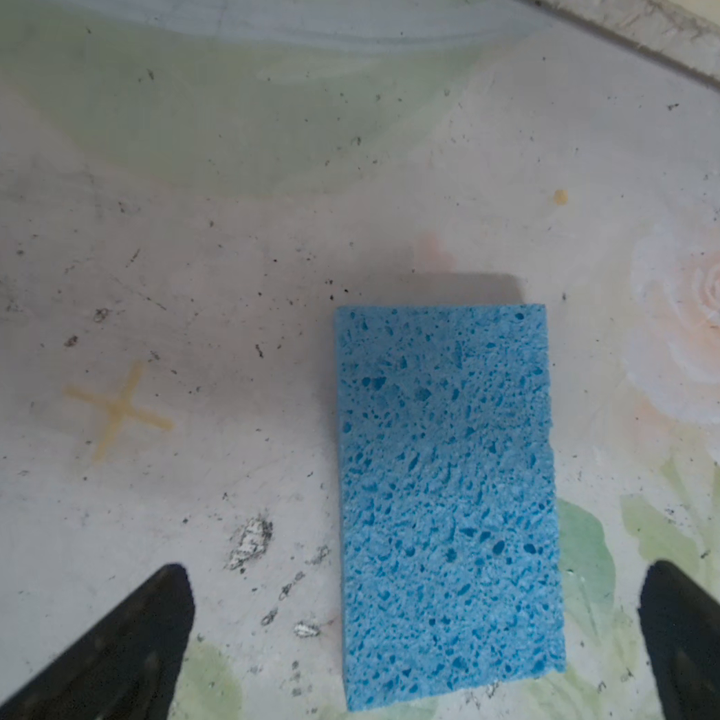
fingertips—the loose sponge at column 447, row 502 distance?
A: 6.3cm
B: 12.9cm
C: 54.8cm
D: 26.6cm
=> A
